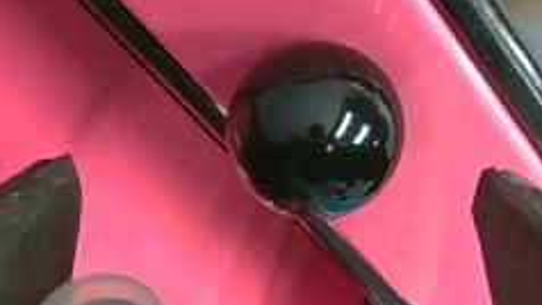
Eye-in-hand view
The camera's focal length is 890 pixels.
> How wide does the hand have to open to take the small black knob in centimetres? Number only.
2.9
